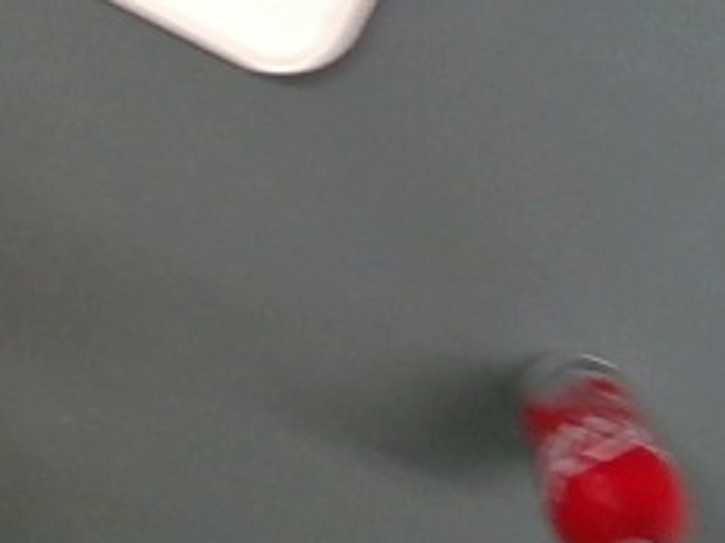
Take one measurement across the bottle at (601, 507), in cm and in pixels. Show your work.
Real size ≈ 5.0 cm
Opposite edges: (558, 529), (675, 471)
Size in the image = √((675 − 558)² + (529 − 471)²) = 131 px
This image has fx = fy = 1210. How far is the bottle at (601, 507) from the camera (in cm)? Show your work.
Depth = focal length × real size ÷ size in the image = 1210 × 5.0 ÷ 131 = 46.2 cm
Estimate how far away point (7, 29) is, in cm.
56.3
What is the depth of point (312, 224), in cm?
56.8
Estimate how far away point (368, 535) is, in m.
0.595
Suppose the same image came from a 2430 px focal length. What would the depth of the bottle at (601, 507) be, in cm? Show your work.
Depth = focal length × real size ÷ size in the image = 2430 × 5.0 ÷ 131 = 92.7 cm
